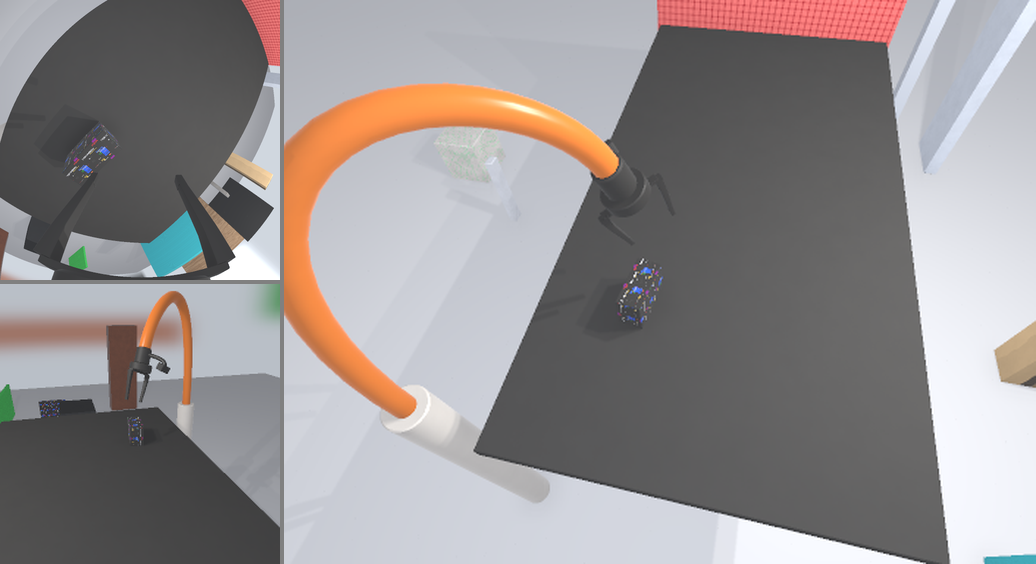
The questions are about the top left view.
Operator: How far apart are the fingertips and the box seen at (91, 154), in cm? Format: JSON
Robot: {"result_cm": 11.7}
